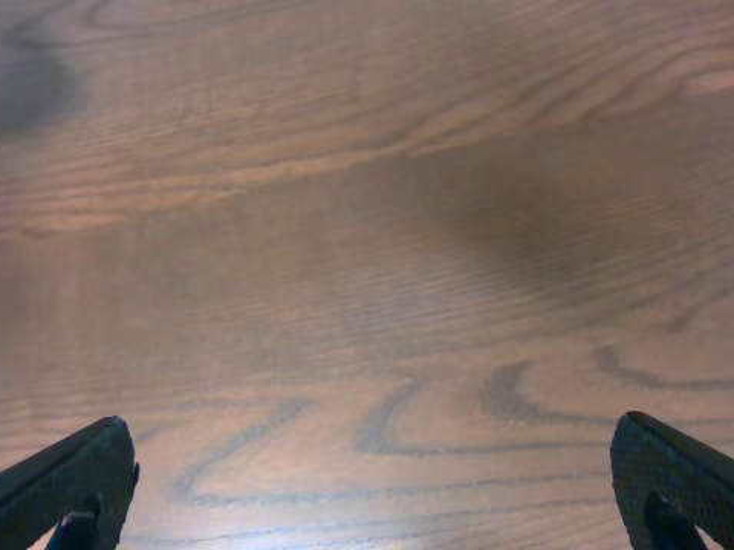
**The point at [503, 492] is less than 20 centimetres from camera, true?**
No

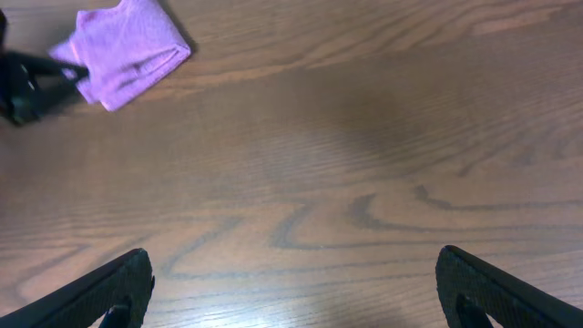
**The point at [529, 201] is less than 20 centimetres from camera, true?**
No

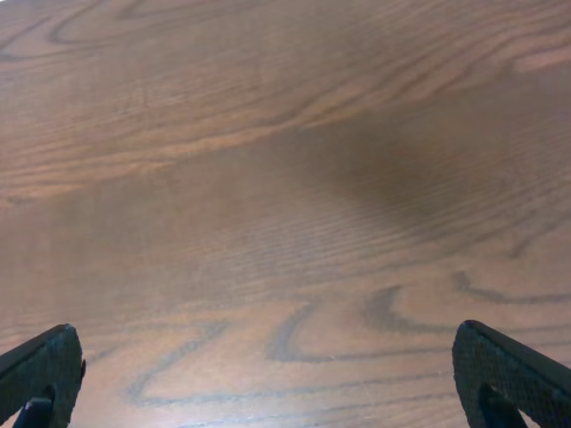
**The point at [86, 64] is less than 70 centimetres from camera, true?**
Yes

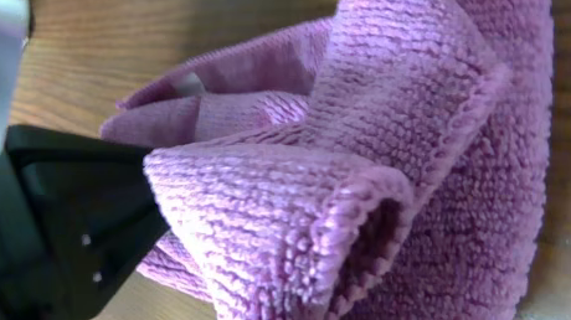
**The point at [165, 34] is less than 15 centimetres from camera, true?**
No

